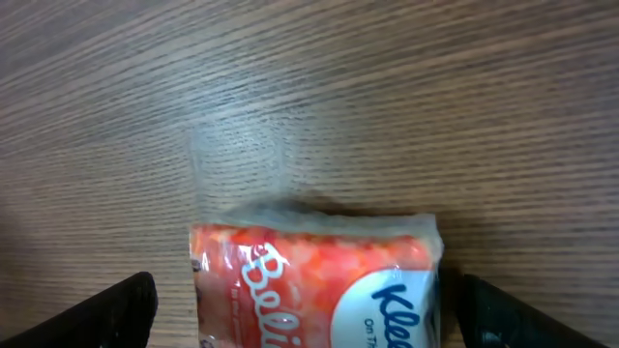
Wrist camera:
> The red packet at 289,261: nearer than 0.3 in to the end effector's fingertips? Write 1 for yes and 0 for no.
0
